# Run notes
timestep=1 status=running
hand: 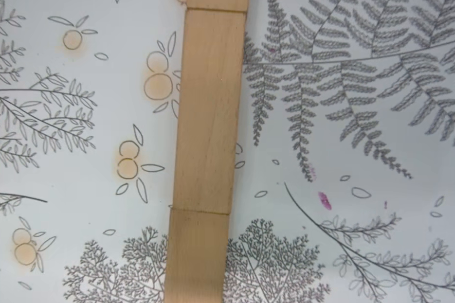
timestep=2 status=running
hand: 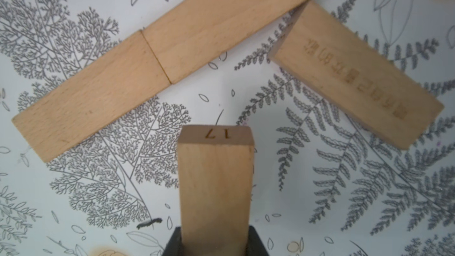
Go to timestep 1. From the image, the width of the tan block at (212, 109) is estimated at 2 cm.
